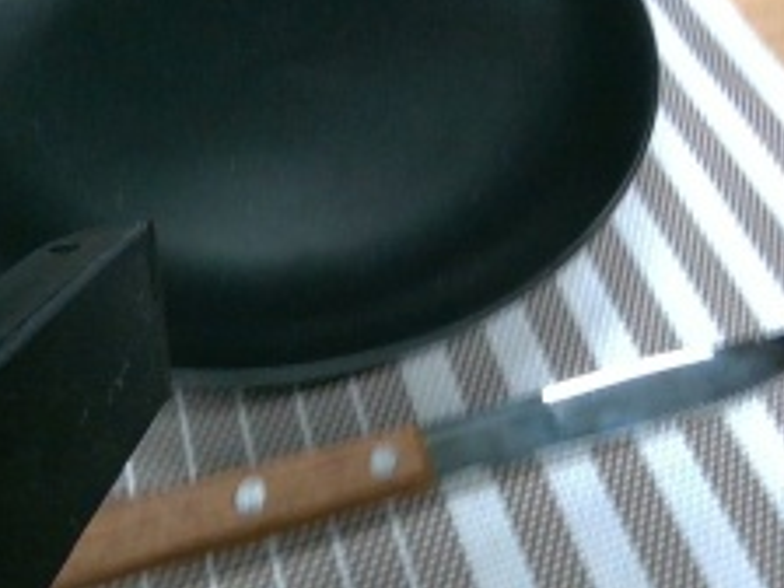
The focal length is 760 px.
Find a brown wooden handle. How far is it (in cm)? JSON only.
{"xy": [232, 509], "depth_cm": 15.0}
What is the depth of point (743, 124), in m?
0.23
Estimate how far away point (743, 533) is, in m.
0.16
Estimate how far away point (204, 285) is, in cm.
18.5
